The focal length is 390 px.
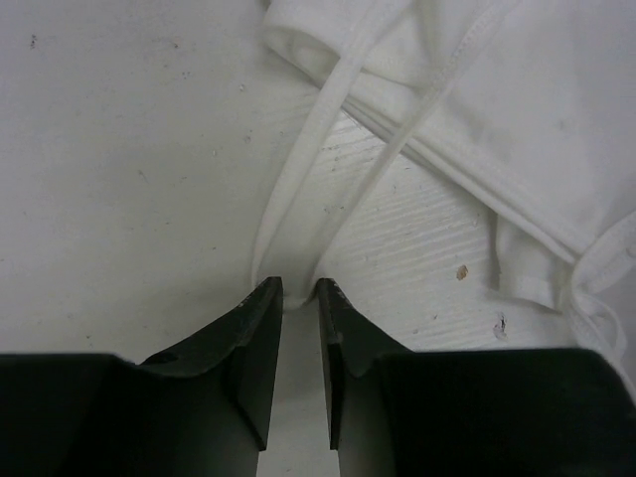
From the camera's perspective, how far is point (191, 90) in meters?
0.147

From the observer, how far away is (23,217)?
15.1cm

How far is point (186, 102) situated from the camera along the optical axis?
148 millimetres

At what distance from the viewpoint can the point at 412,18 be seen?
145 millimetres

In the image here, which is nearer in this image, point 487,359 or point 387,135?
point 487,359

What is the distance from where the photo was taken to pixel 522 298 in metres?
0.154

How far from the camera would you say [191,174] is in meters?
0.150

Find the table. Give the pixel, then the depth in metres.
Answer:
(119, 149), 0.149 metres

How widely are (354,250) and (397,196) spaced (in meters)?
0.027

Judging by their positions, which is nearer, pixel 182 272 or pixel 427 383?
pixel 427 383

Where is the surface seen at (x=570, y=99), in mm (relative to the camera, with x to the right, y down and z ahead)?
(101, -56, 148)

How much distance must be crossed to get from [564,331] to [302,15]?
6.36 inches

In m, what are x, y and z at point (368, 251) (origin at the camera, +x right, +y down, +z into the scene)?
(0.023, 0.003, 0.152)

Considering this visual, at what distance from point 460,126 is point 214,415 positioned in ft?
0.441

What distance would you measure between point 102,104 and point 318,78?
8.3cm

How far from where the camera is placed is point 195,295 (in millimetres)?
154

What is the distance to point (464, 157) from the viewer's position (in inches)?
5.88
